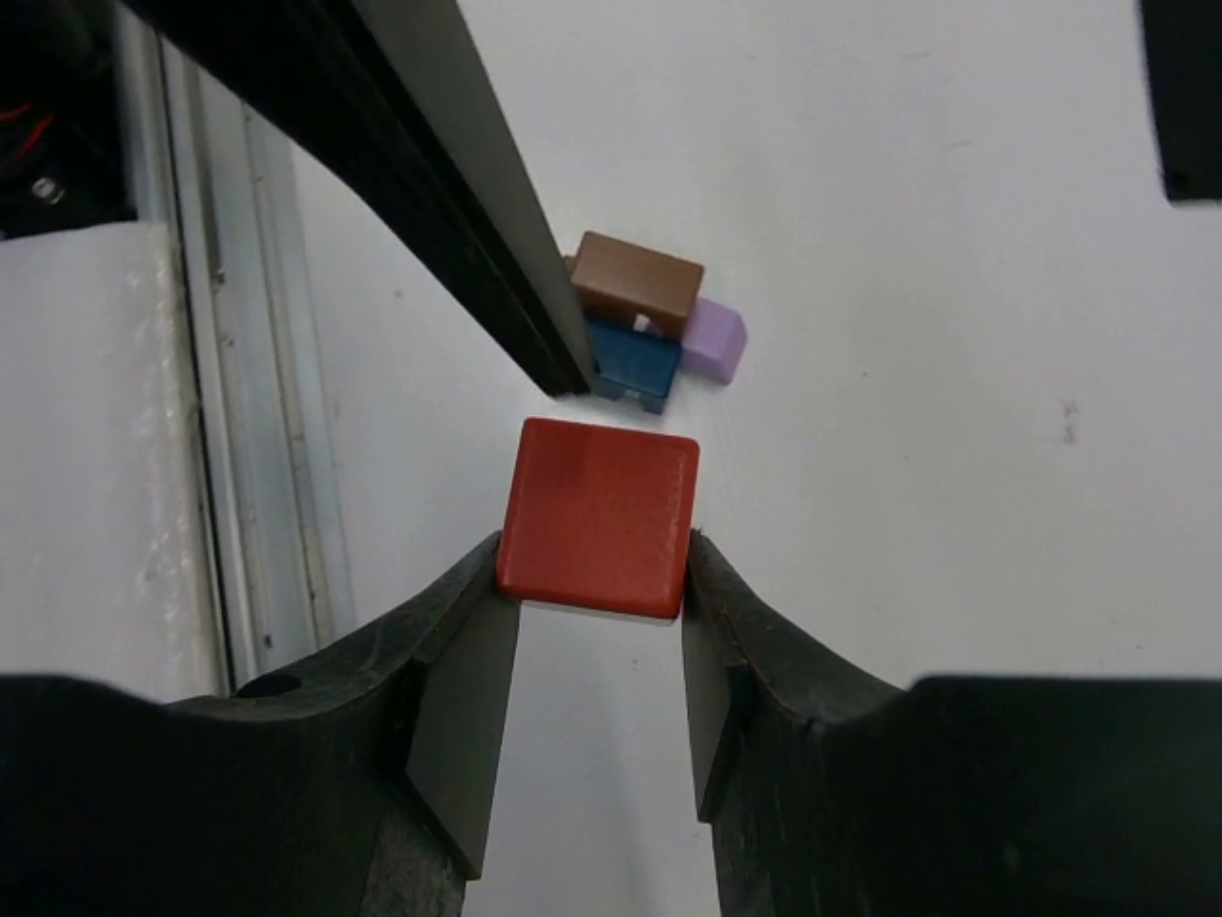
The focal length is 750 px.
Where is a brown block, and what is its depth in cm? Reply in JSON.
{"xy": [625, 281], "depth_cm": 34.6}
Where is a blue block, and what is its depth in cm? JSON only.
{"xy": [638, 363], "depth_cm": 36.5}
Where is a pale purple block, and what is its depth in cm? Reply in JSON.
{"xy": [715, 339], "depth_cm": 37.4}
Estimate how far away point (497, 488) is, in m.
0.375
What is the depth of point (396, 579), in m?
0.362
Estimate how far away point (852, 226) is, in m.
0.421
